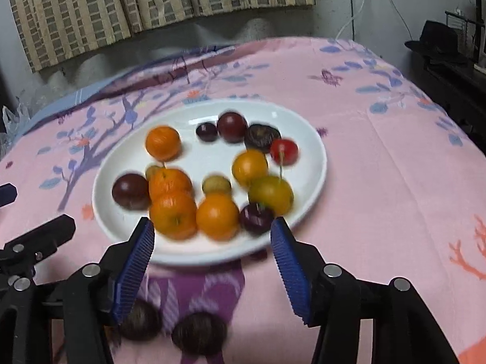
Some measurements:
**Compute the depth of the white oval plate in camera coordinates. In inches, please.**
12.3 inches

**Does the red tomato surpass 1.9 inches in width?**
no

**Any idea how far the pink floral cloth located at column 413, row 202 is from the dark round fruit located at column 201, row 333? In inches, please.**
8.7 inches

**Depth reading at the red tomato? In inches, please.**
10.1 inches

